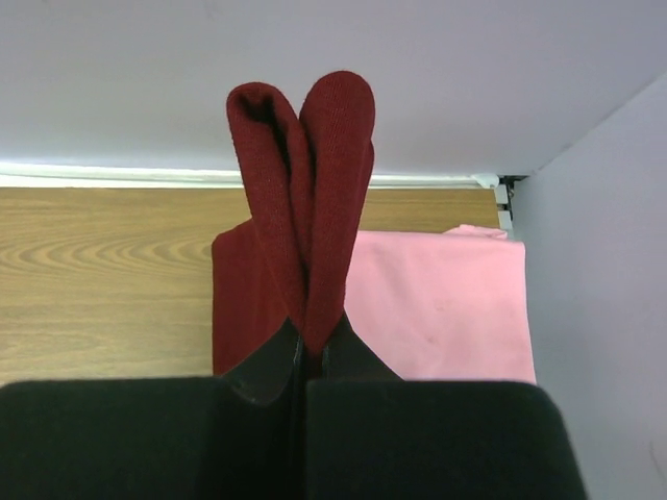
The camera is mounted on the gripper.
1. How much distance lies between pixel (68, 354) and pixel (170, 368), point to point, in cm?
8.1
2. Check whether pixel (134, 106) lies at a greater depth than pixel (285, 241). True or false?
True.
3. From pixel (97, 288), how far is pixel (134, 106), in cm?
15.5
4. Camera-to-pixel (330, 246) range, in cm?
10.2
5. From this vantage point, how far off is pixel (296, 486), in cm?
7.0
